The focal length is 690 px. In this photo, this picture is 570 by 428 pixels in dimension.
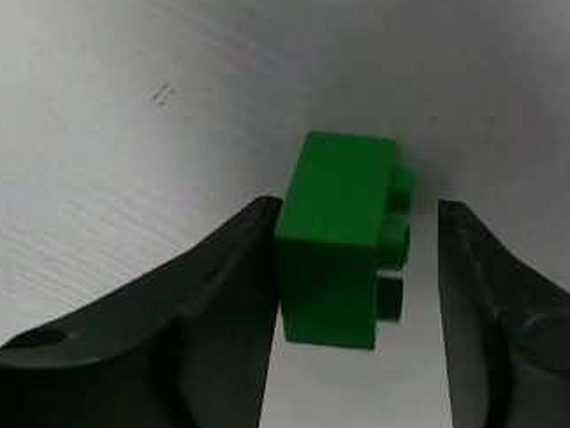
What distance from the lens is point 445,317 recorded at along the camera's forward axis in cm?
12.1

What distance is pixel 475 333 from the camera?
82 millimetres

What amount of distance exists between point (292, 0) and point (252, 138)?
0.117 ft

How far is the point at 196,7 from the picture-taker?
0.439ft

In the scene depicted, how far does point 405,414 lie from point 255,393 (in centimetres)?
10.5

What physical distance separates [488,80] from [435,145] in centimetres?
1.9

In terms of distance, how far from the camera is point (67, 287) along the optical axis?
0.207m

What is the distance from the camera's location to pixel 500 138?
13.8 centimetres

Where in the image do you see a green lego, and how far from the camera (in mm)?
(340, 263), 129 mm

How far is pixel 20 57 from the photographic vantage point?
153mm

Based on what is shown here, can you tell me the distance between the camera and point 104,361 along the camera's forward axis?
66mm

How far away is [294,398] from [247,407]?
10.9cm

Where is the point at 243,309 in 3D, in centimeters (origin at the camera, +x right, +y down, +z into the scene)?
(-0.6, 1.5, 11.3)

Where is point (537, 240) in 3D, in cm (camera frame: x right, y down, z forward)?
(5.8, 0.6, 15.5)

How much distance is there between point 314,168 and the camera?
14.0cm

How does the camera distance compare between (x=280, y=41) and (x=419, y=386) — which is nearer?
(x=280, y=41)

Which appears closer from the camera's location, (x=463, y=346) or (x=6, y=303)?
(x=463, y=346)
